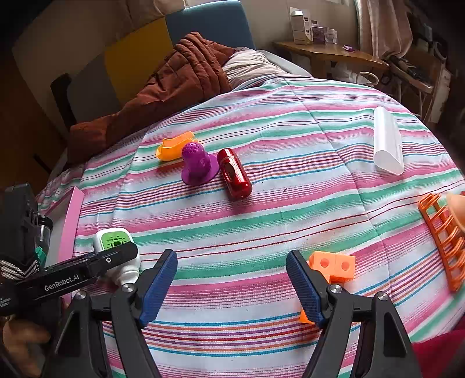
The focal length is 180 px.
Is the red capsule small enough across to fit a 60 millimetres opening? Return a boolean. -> true
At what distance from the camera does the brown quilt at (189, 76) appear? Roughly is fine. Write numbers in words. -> three hundred forty millimetres
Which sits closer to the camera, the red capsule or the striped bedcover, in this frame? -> the red capsule
